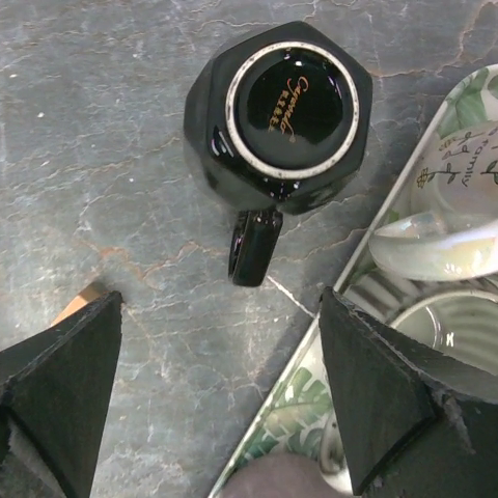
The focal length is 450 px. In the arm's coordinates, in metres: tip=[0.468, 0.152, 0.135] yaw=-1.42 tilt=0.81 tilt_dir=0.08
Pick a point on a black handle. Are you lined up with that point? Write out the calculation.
Black handle: at (255, 230)
Spot straight below the gripper: (208, 261)
Error right in the image ≈ 0.018 m
Error up in the image ≈ 0.021 m
Image right, in the arm's axes = (cos(yaw), sin(yaw)) = (cos(-1.42), sin(-1.42)) = (0.150, -0.989)
Image up, in the arm's axes = (-sin(yaw), cos(yaw)) = (0.989, 0.150)
Move = error right × image right + error up × image up = 0.018 × (0.150, -0.989) + 0.021 × (0.989, 0.150) = (0.023, -0.015) m
New position = tip + move = (0.468, 0.152) + (0.023, -0.015) = (0.491, 0.137) m
Length of the move = √(0.023² + (-0.015)²) = 0.027 m
Lined up (within 0.02 m)? 0.027 ≥ 0.02, so no
